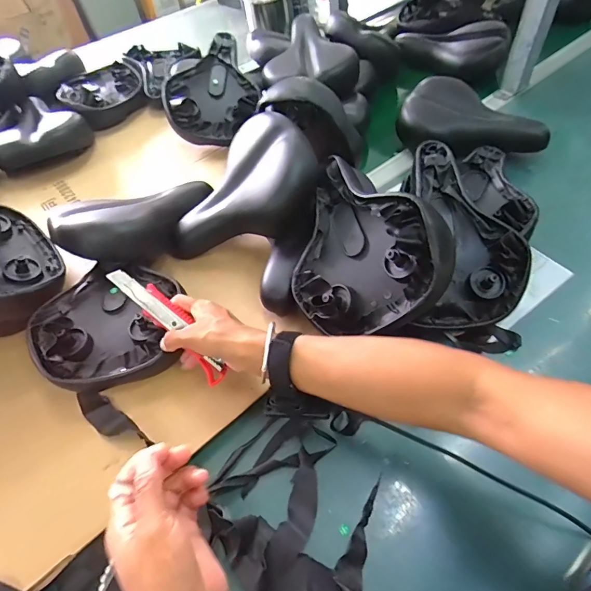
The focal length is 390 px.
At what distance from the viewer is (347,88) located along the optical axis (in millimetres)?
794

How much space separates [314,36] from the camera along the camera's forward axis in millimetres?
822

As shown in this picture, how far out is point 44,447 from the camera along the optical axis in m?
0.440

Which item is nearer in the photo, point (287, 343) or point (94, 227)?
point (287, 343)

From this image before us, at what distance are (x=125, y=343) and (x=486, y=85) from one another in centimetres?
94.5

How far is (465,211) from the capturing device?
49.0cm

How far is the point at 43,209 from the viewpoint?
71.6cm

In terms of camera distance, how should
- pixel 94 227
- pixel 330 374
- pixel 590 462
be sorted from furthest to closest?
pixel 94 227 > pixel 330 374 > pixel 590 462

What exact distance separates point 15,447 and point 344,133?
599mm

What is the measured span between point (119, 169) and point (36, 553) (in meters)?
0.649

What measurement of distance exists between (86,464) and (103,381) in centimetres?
9.0

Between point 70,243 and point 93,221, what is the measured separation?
4.2 cm

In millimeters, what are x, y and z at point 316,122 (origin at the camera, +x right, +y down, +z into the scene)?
(32, -263, 585)

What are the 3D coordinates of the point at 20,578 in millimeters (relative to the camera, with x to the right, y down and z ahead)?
(-258, 266, 362)

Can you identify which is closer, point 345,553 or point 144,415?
point 345,553

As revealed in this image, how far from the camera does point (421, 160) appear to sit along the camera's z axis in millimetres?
533

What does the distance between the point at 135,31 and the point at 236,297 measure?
3.899 ft

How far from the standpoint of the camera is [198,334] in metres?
0.399

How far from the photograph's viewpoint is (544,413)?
0.247 m

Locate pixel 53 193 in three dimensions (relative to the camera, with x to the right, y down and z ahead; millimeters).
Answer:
(-465, -196, 743)

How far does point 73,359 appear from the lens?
17.86 inches

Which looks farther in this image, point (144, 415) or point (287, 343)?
point (144, 415)

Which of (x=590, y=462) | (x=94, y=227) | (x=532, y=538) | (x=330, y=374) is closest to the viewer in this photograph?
(x=590, y=462)
